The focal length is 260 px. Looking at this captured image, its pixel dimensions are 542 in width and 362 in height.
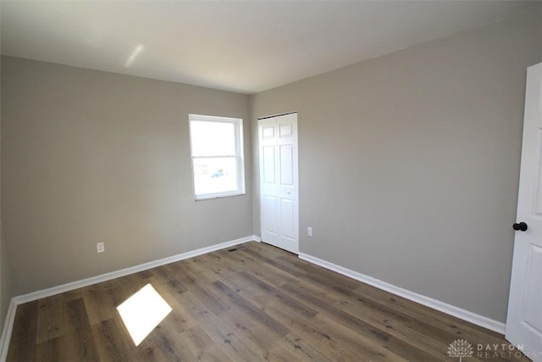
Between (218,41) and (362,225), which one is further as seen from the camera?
(362,225)

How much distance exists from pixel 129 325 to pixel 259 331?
1157 millimetres

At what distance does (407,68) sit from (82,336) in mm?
3736

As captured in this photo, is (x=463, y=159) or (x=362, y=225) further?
(x=362, y=225)

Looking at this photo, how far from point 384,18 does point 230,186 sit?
3.12 meters

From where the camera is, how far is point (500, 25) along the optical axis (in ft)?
6.48

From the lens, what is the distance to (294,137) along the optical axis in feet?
12.1

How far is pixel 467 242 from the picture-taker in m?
2.24

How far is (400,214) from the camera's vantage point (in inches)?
105

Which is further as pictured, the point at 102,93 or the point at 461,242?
the point at 102,93

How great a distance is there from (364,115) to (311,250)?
1.91 meters

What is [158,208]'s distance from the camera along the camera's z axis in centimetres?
350

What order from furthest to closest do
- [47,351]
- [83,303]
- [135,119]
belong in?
[135,119] → [83,303] → [47,351]

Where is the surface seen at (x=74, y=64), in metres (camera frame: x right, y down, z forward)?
(-2.09, -1.24, 2.76)

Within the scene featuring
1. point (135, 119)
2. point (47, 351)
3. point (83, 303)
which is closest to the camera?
point (47, 351)

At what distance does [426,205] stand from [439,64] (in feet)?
4.16

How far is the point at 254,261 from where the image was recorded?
12.0ft

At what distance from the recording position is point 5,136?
8.14 feet

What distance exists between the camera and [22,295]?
2.65m

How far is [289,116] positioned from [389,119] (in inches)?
57.0

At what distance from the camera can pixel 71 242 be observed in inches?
114

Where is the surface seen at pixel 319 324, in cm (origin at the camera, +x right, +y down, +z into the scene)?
(42, 124, 226)

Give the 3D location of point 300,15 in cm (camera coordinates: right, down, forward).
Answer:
(21, -120, 189)
